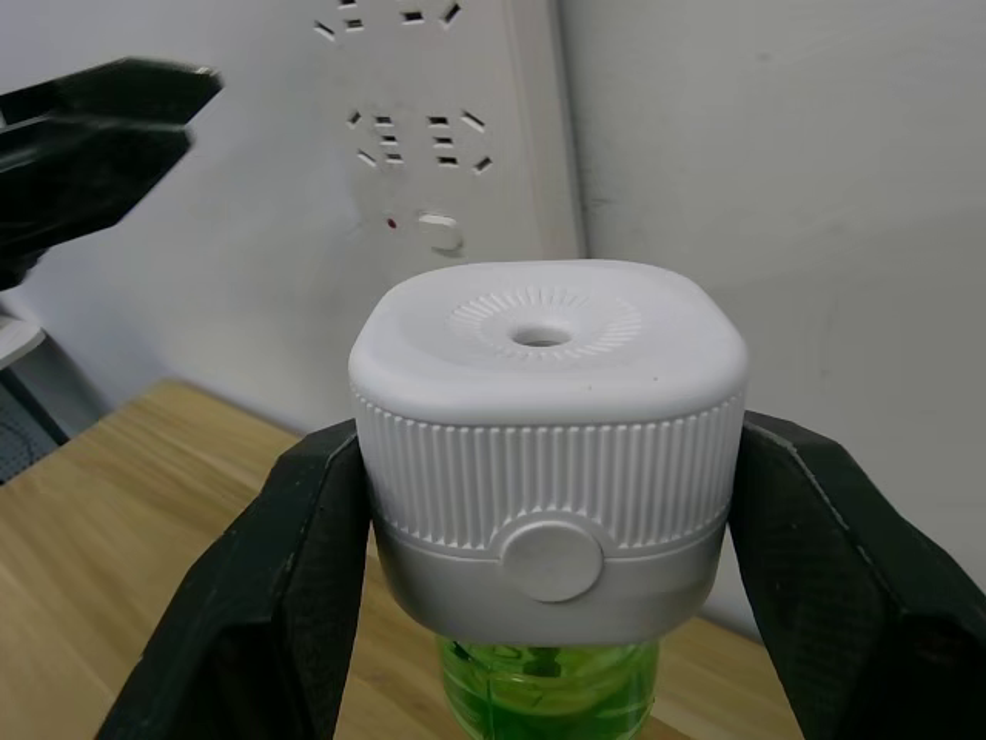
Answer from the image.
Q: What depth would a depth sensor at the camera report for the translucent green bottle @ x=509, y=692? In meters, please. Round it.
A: 0.09
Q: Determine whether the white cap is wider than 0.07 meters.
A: No.
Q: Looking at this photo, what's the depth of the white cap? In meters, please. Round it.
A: 0.07
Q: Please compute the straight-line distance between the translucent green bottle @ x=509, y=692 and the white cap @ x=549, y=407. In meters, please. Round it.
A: 0.05
